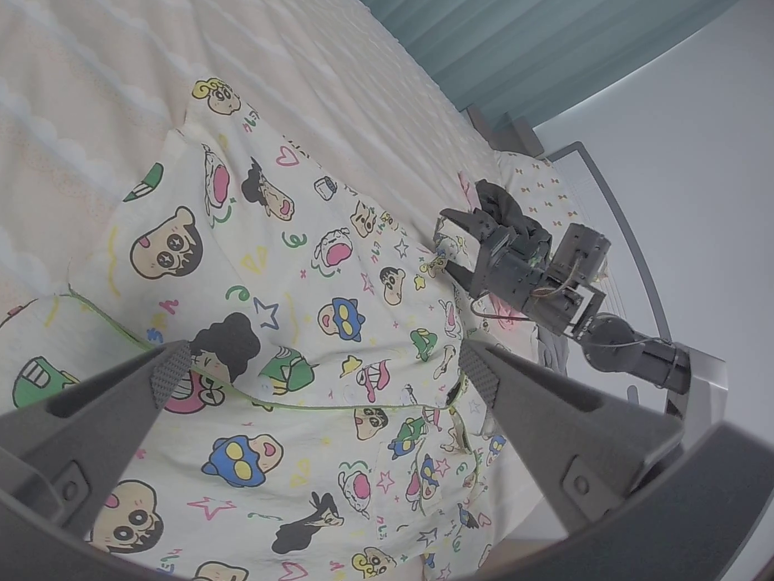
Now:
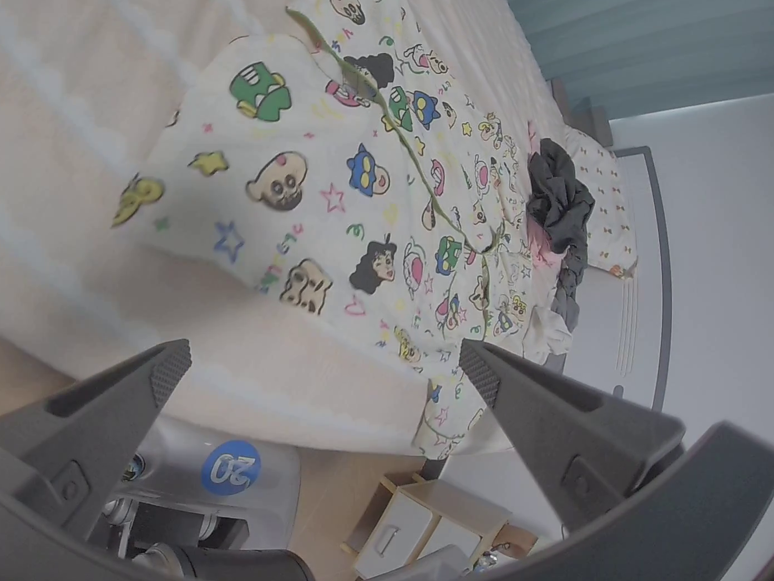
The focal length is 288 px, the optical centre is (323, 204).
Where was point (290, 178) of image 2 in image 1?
[136, 514]
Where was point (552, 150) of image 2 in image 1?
[491, 193]
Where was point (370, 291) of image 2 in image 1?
[304, 544]
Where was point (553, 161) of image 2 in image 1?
[496, 207]
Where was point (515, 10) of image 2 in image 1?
[414, 53]
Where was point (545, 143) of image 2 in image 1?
[481, 187]
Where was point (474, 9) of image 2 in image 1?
[371, 75]
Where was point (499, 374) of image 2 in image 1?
on the gripper
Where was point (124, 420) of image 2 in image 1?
on the gripper
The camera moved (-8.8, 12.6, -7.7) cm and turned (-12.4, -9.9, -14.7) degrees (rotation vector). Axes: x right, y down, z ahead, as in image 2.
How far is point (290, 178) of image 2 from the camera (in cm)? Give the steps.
Same point in image 1: (136, 514)
Lens distortion: too large to triangulate
Estimated depth ≈ 20.4 cm
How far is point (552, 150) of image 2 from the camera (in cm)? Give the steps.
Same point in image 1: (491, 193)
Lens distortion: too large to triangulate
Estimated depth ≈ 72.2 cm
